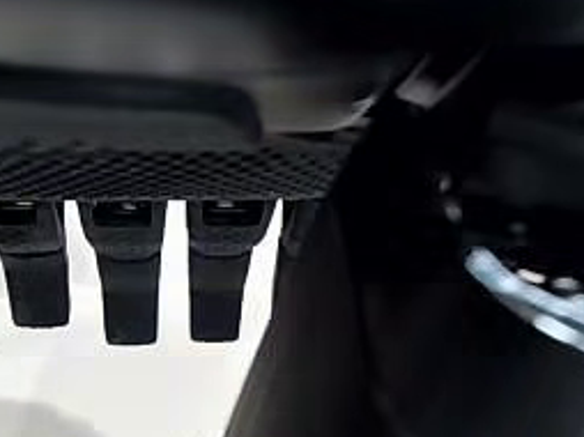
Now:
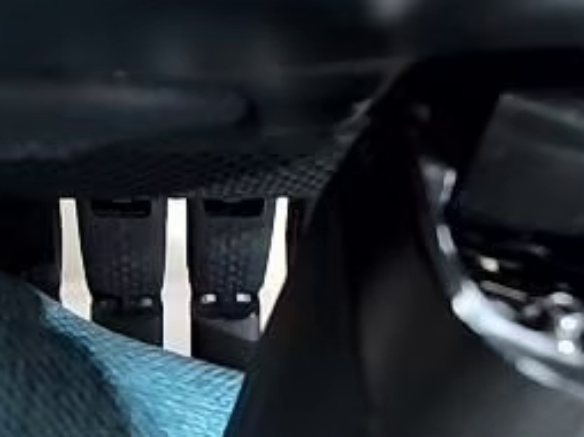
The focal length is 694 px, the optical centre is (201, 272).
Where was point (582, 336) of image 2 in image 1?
on the gripper
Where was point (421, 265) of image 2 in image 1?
on the gripper
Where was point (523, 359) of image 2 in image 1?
moved
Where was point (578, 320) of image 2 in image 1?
on the gripper
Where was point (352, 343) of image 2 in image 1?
on the gripper
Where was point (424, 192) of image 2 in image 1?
on the gripper
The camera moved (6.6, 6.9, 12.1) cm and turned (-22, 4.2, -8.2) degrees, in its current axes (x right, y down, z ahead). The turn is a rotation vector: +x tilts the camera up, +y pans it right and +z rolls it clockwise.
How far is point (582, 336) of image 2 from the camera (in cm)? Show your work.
In image 1: it moves with the camera, so can't triangulate
Depth ~ 5.9 cm
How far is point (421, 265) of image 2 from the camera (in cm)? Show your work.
In image 1: it moves with the camera, so can't triangulate
Depth ~ 6.0 cm
